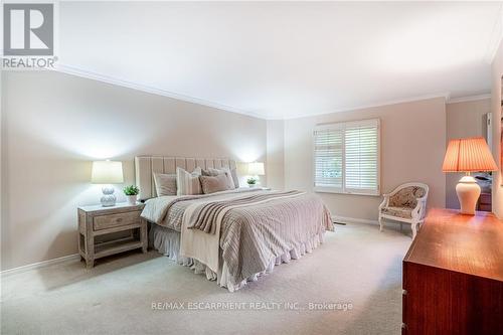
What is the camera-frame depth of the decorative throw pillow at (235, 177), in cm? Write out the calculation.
Opposite edges: (233, 168), (236, 188)
Physical size parallel to the image plane ≈ 41.1 cm
Size in the image = √((236 - 233)² + (188 - 168)²) = 20 px
Focal length ≈ 240 px
Distance from the camera = focal length × physical size / size in the image = 240 × 41.1 / 20 = 493.2 cm
